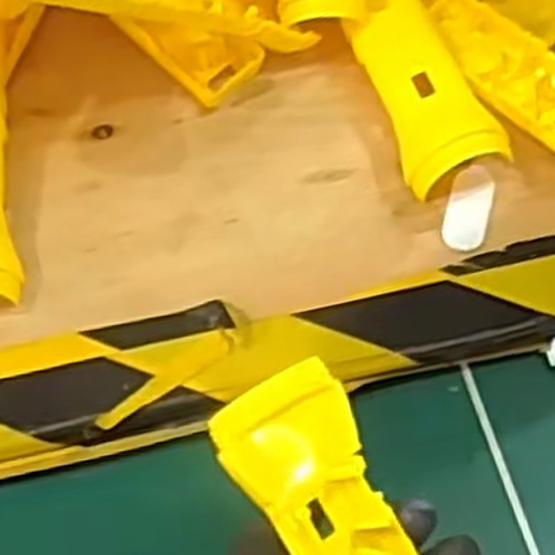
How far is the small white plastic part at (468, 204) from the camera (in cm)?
47.3
